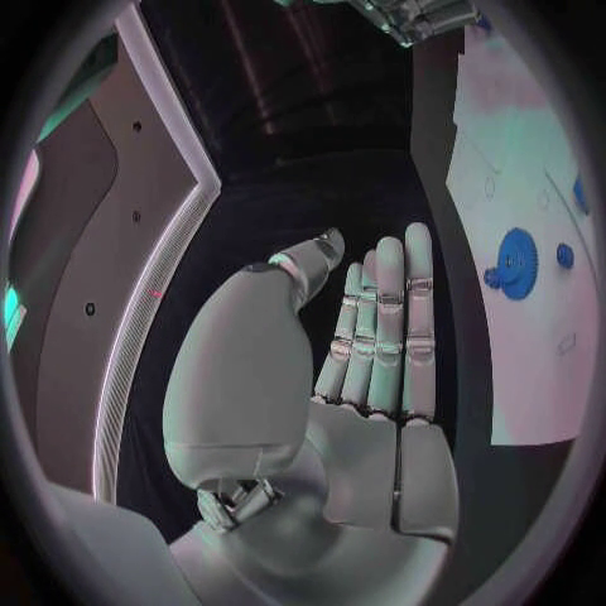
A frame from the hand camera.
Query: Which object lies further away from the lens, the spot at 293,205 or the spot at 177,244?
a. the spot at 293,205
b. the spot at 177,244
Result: b.
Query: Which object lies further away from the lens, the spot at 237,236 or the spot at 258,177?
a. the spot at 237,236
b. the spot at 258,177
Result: b.
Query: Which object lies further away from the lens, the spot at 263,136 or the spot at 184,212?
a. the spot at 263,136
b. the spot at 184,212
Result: b.
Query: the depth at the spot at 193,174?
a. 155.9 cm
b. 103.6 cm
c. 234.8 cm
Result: b.
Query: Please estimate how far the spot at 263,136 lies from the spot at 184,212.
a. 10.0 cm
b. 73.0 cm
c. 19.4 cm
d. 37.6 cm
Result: b.
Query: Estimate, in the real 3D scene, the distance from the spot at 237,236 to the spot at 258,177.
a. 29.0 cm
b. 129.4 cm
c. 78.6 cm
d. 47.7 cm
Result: d.
